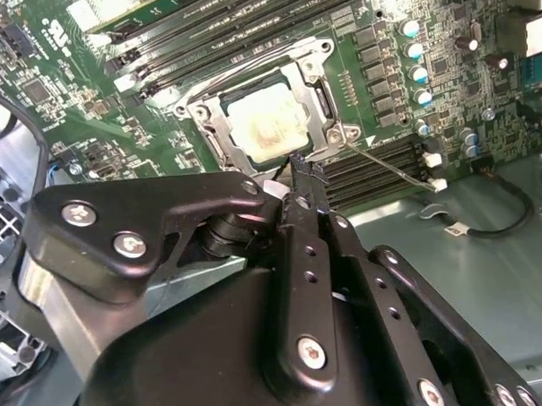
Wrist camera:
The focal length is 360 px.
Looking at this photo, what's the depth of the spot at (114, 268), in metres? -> Roughly 0.065 meters
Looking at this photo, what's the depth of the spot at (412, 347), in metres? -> Roughly 0.075 meters
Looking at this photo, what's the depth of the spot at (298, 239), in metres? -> Roughly 0.095 meters
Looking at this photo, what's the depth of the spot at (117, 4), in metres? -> Roughly 0.187 meters
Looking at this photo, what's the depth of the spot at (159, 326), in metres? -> Roughly 0.062 meters
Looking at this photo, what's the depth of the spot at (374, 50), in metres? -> Roughly 0.192 meters
